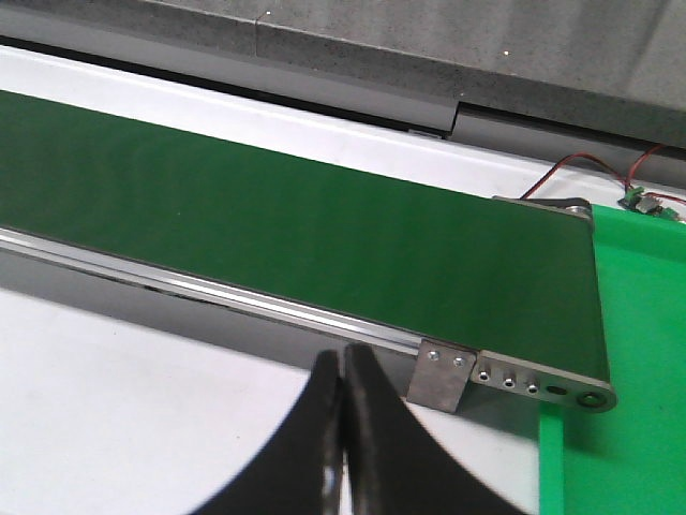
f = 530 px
Which is the more faraway one, the green tray at (632, 355) or the bracket at (442, 378)?

The green tray

Which is the more faraway one, the spot at (217, 176) or the spot at (622, 163)?

The spot at (622, 163)

Which is the more faraway one, the spot at (670, 206) or the spot at (443, 421)?

The spot at (670, 206)

